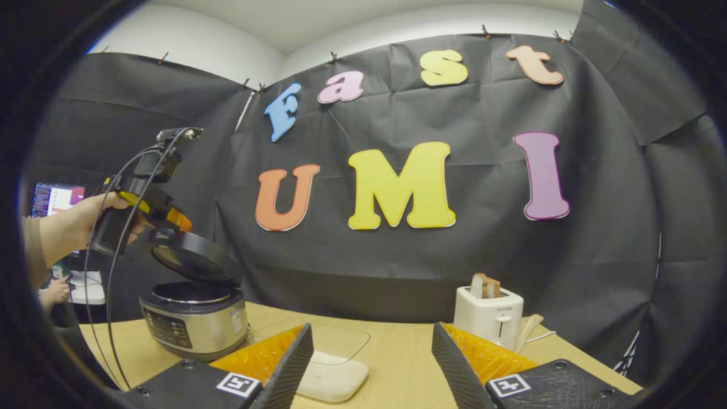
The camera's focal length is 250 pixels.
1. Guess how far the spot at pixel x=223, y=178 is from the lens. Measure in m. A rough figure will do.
1.16 m.
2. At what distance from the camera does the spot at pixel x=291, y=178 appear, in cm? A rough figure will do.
101 cm.
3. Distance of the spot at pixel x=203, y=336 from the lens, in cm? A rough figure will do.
32 cm.
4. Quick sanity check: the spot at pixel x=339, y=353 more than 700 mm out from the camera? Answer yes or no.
No.
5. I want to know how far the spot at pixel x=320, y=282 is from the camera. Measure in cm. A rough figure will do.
83 cm.
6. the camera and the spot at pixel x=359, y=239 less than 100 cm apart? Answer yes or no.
Yes.
